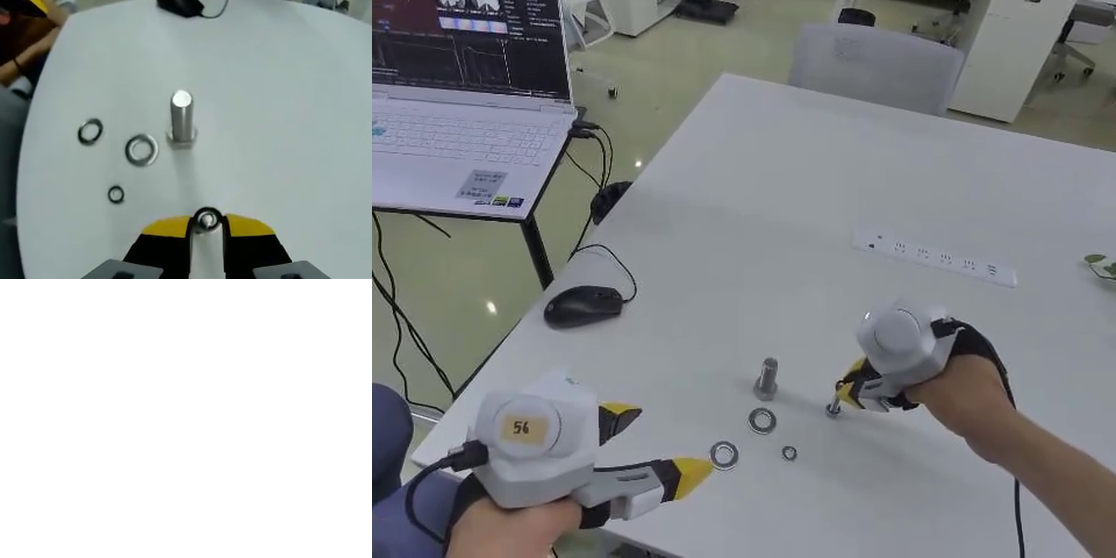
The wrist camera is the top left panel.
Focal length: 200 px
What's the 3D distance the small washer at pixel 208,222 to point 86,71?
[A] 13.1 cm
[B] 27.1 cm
B
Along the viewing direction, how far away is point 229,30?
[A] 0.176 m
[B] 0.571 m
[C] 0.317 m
C
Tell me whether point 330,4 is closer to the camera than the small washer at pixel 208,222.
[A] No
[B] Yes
A
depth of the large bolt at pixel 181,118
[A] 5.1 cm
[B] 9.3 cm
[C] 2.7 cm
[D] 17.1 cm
D
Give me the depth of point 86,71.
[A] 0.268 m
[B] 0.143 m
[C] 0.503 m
A
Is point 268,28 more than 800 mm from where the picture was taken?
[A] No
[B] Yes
A
